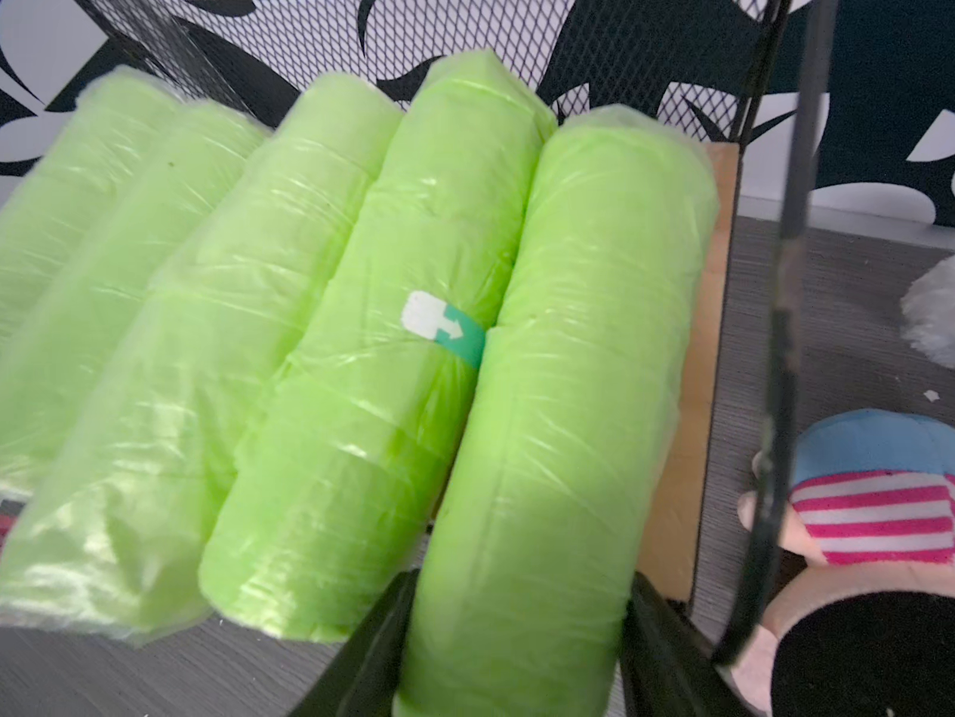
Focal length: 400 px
With y growing downward, would a filter keeping objects whose y is greater than the y of the end green roll at (570, 385) keep the small doll at (874, 515)? Format: JSON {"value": "yes"}
If you listed the objects in the order a Hebrew reader scans a line, which comes last, the end green roll at (570, 385) or the small doll at (874, 515)? Format: JSON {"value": "the end green roll"}
Scanning the image right to left, which of the small doll at (874, 515) or the end green roll at (570, 385) would the arm reach last? Format: JSON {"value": "the end green roll"}
